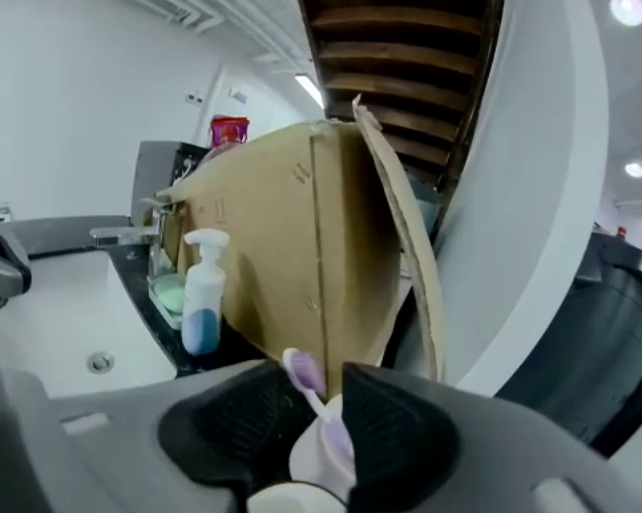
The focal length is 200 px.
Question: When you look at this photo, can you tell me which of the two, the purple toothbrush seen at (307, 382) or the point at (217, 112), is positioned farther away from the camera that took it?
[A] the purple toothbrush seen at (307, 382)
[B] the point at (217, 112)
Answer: [B]

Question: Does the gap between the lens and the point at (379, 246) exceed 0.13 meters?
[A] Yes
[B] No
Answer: [A]

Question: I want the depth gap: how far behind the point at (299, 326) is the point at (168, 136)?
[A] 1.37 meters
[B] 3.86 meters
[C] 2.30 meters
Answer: [A]

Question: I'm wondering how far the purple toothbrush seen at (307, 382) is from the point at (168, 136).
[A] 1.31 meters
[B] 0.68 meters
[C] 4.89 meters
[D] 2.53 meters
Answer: [D]

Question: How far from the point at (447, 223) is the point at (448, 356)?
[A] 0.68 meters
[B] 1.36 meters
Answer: [B]

